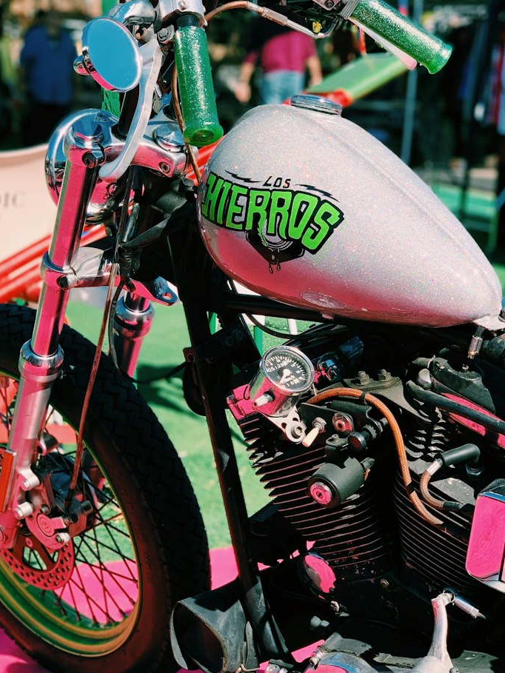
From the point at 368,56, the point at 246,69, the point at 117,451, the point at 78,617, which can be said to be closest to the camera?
the point at 117,451

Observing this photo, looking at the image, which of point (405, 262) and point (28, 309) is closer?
point (405, 262)

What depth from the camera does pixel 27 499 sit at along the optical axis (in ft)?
7.54

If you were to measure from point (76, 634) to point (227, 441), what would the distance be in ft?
2.52

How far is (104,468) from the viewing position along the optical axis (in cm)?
212

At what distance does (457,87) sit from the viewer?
1220cm

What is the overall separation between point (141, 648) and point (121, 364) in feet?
2.19

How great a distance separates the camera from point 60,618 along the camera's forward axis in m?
2.47

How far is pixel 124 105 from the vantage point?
6.28 ft

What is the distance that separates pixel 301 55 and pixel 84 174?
5837 mm

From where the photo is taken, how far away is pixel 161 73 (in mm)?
1928

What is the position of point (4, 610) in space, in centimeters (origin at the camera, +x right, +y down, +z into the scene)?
(-60, 67, 250)

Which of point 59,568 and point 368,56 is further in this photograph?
point 368,56

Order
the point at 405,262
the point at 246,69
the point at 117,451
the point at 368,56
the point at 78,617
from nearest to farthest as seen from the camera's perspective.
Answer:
the point at 405,262, the point at 117,451, the point at 78,617, the point at 368,56, the point at 246,69

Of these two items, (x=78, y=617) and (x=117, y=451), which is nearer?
(x=117, y=451)

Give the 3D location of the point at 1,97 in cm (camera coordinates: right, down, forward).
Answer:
(-334, -319, 1385)

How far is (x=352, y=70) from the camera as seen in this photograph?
4367mm

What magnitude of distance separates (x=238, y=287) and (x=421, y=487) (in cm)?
94

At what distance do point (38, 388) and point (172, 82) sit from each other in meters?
0.68

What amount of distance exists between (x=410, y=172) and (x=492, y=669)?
0.83 metres

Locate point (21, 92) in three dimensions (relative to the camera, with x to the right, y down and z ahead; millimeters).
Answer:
(-3038, -3217, 13673)

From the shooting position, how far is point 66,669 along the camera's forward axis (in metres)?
2.38

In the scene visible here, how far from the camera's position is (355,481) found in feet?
5.35
